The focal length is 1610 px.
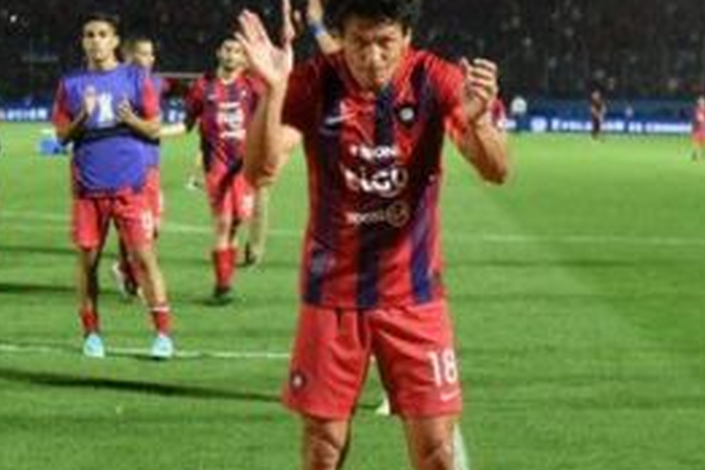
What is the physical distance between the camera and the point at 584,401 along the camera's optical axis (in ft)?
29.8

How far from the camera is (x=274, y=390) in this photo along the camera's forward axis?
369 inches

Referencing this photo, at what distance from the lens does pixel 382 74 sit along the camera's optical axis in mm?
4882

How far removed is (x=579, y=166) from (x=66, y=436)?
28.3 metres

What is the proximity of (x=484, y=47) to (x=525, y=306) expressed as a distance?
57.1 metres

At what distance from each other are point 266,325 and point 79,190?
2.12 metres

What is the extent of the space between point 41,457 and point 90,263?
3047 millimetres

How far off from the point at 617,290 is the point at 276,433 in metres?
6.55

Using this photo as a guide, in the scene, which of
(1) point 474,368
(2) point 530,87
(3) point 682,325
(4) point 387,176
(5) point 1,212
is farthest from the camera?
(2) point 530,87

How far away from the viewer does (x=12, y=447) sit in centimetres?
775

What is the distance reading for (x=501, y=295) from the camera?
45.0 feet

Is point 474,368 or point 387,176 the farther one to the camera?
point 474,368

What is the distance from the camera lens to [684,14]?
225 ft

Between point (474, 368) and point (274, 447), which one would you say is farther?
point (474, 368)

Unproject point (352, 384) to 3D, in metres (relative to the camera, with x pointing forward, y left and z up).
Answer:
(4.97, 0.00, -0.46)

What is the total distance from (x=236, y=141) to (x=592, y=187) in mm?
15013

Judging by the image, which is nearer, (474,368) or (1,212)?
(474,368)

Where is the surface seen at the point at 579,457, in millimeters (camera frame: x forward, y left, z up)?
(7620, -1073, -1053)

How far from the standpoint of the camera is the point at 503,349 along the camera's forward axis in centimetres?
1091

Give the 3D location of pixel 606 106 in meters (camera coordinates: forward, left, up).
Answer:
(63.75, -10.11, 5.11)

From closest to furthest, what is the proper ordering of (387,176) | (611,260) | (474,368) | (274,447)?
(387,176)
(274,447)
(474,368)
(611,260)

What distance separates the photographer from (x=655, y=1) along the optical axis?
70.1 meters

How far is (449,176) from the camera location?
102ft
